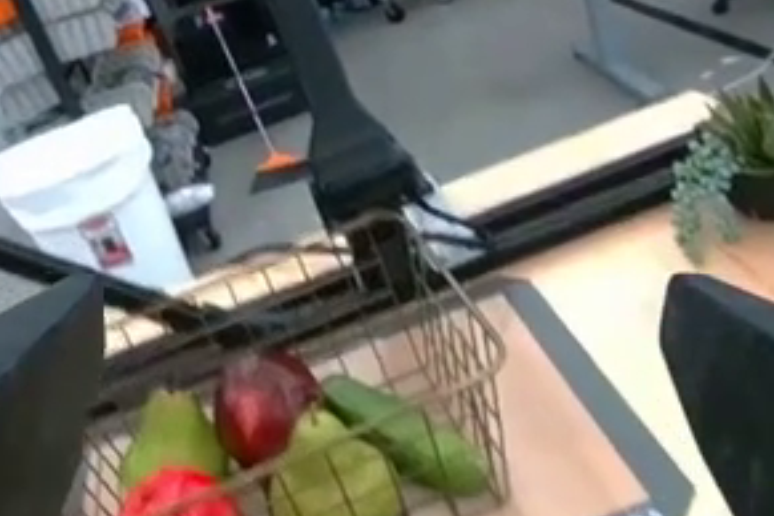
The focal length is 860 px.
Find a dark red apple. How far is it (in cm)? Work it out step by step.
Pixel: (269, 387)
Endpoints: (227, 450), (291, 354)
Apparent size = √((291 − 227)² + (450 − 354)²) = 115 px
Real size ≈ 7.8 cm
Distance from the camera = focal length × real size / apparent size = 860 × 7.8 / 115 = 58.3 cm
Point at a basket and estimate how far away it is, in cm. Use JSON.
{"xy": [392, 331], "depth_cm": 72.0}
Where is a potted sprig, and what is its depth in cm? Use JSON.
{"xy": [759, 166], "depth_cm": 64.5}
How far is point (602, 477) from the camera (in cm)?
52.0
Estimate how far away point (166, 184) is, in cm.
290.7
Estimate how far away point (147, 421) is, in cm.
59.8
